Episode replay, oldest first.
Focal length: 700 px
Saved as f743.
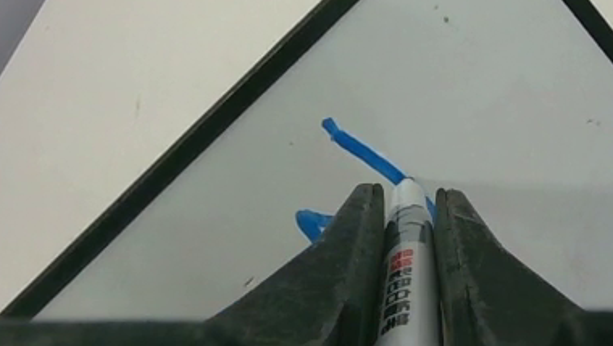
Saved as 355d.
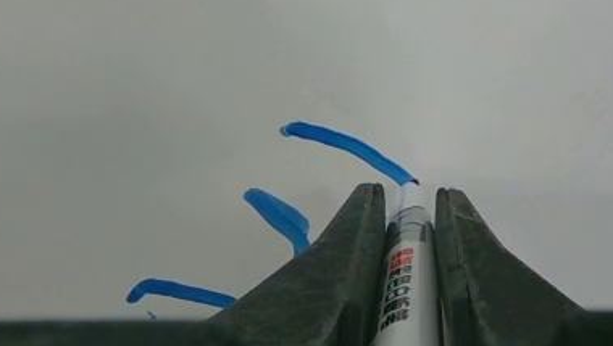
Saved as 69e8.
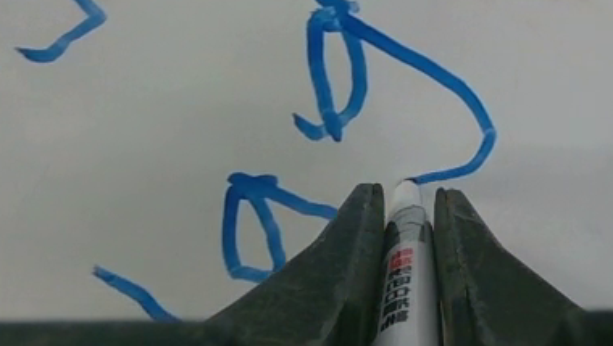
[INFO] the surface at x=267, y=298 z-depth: 9cm
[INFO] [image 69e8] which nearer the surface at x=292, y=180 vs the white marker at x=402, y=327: The white marker at x=402, y=327
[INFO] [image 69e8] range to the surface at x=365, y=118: 17cm
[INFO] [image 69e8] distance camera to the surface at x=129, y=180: 17cm
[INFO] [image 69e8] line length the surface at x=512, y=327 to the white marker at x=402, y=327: 2cm
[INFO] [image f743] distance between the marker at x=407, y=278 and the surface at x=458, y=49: 8cm
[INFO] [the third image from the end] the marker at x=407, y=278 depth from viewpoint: 11cm
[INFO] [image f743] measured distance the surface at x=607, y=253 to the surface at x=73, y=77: 56cm
